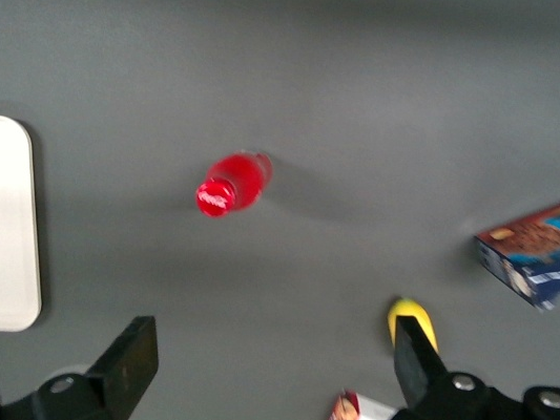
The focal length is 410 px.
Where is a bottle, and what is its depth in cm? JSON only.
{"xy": [236, 179], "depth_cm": 33.6}
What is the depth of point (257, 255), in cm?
50.0
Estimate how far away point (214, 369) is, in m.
0.522
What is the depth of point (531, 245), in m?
0.421
